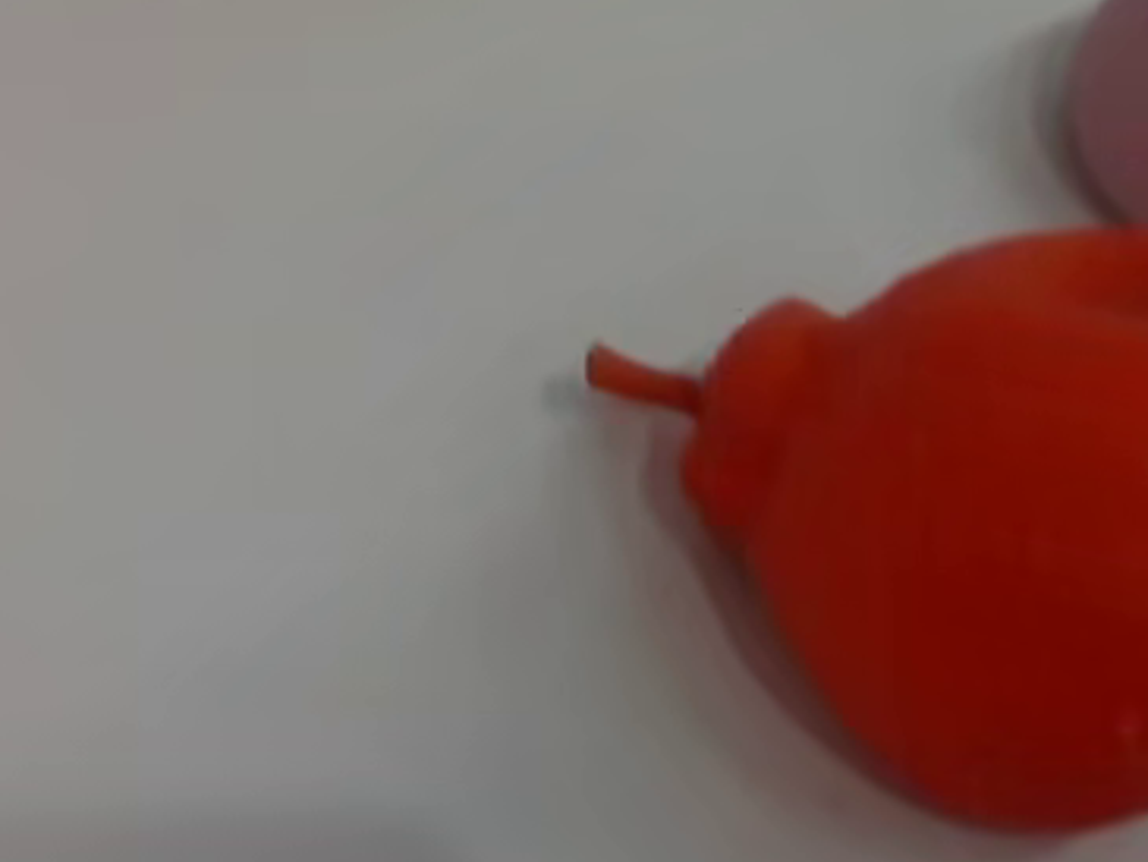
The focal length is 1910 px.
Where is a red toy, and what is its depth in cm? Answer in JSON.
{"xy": [1033, 498], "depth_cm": 22.5}
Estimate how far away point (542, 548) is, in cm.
27.2
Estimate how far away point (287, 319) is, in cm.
27.9
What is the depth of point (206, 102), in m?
0.295
